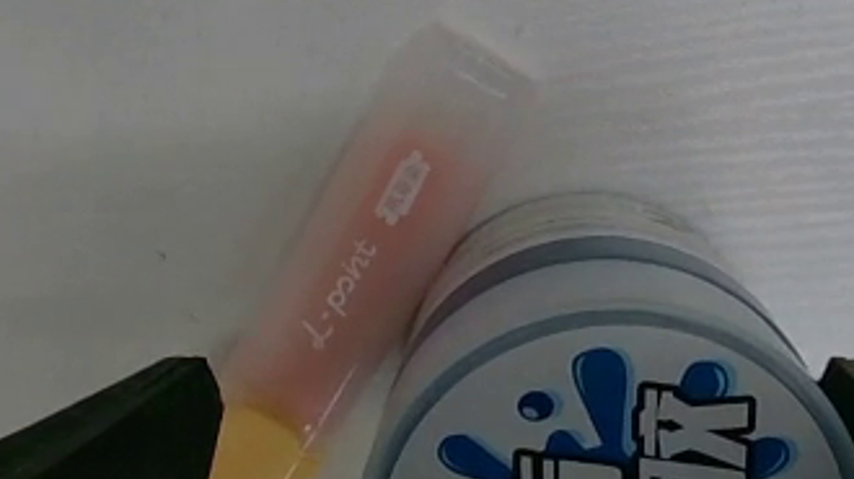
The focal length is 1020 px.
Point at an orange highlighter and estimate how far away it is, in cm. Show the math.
Pixel: (402, 195)
Endpoints: (274, 290), (389, 354)
Apparent size = √((389 - 274)² + (354 - 290)²) = 132 px
True size ≈ 2.4 cm
Depth = focal length × true size / apparent size = 1020 × 2.4 / 132 = 18.5 cm
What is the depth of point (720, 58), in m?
0.176
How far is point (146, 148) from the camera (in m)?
0.177
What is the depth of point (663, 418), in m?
0.117
